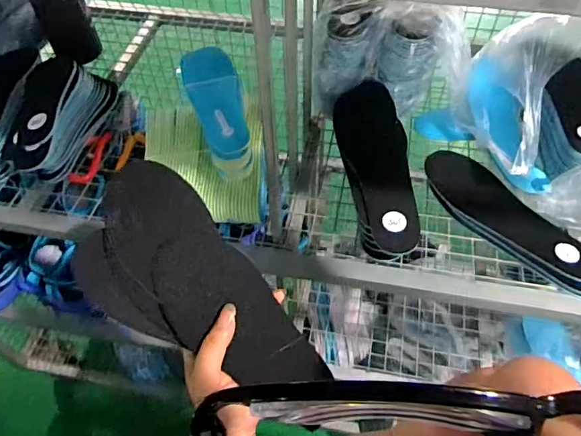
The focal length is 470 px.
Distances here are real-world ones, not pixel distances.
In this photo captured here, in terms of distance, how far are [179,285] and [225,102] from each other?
270mm

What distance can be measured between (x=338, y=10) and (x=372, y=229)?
320mm

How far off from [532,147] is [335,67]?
0.281m

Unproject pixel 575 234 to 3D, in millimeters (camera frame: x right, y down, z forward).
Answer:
(375, 22, 616)

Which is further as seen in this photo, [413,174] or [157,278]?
[413,174]

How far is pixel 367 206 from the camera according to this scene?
0.570m

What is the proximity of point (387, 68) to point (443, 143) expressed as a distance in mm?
145

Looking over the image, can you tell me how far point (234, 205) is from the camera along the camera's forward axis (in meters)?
0.584

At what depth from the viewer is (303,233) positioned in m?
0.628

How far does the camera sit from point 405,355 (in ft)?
3.468

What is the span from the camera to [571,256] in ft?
1.876

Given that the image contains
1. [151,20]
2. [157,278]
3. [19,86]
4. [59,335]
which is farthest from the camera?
[59,335]

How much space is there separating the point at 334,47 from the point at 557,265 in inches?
15.88

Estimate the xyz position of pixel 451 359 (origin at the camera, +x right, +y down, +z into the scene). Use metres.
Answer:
(0.358, 0.314, 1.045)

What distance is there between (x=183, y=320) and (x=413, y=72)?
47.7cm

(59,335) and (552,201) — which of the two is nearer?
(552,201)

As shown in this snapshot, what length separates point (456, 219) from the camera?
24.46 inches

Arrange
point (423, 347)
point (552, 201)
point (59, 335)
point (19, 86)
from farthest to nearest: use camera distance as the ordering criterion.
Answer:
point (59, 335)
point (423, 347)
point (19, 86)
point (552, 201)

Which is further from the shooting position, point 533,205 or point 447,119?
point 447,119

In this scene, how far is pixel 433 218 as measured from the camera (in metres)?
0.638

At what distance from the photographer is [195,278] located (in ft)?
1.249

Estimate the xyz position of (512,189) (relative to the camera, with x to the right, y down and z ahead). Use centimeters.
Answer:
(30.4, -3.9, 64.1)

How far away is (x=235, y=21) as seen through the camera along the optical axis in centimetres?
92.5
